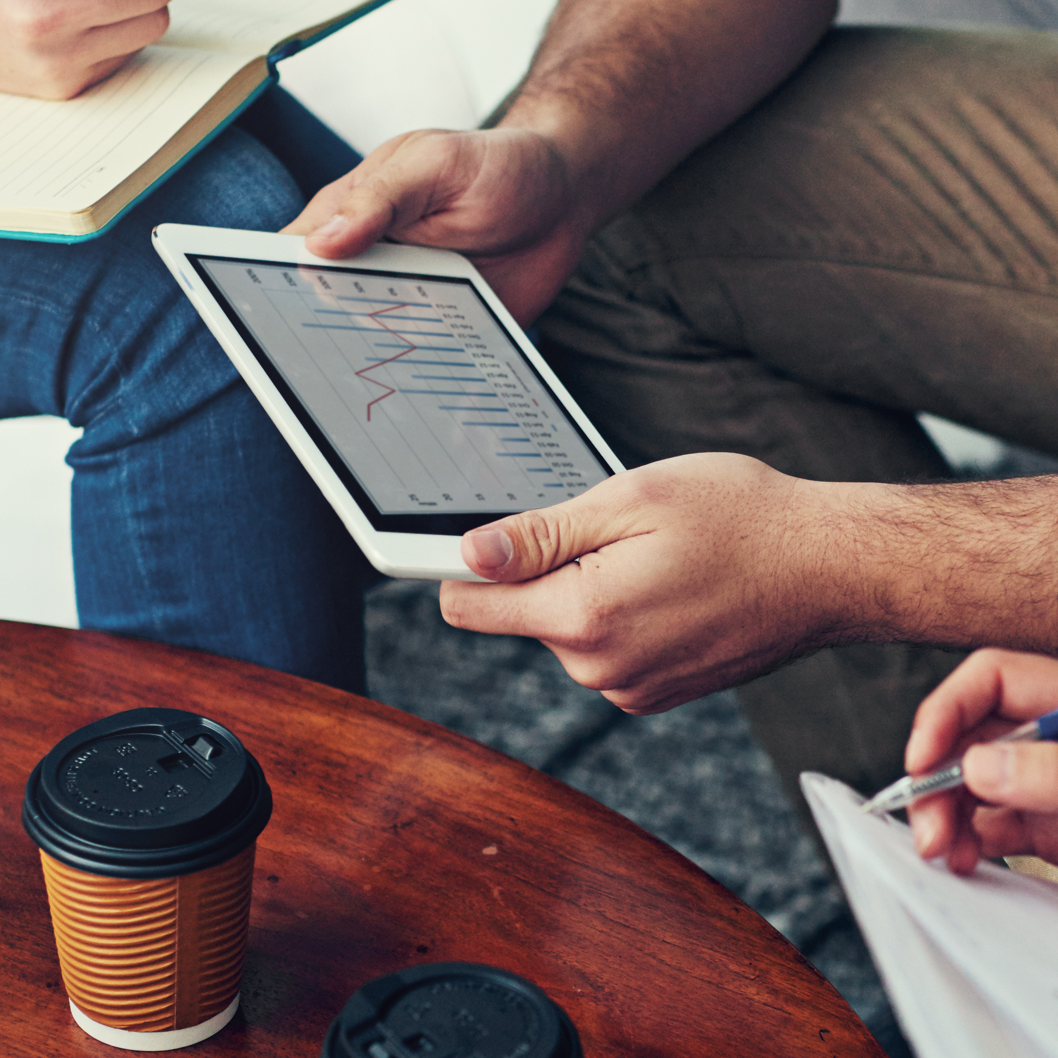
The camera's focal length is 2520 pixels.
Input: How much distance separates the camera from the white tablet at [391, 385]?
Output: I'd estimate 92.3 cm.
